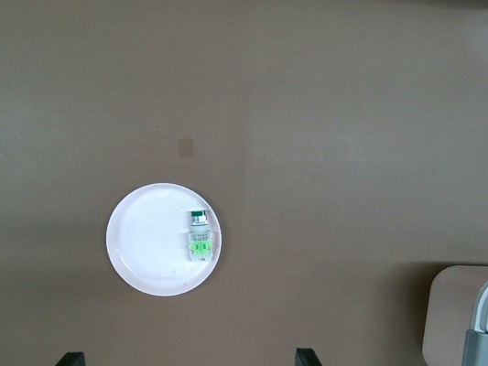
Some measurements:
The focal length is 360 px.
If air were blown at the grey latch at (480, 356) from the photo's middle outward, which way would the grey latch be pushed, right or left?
Right
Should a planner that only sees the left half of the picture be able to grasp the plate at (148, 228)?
Yes
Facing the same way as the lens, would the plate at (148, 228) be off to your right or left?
Left
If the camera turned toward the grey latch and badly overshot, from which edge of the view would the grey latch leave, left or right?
Left
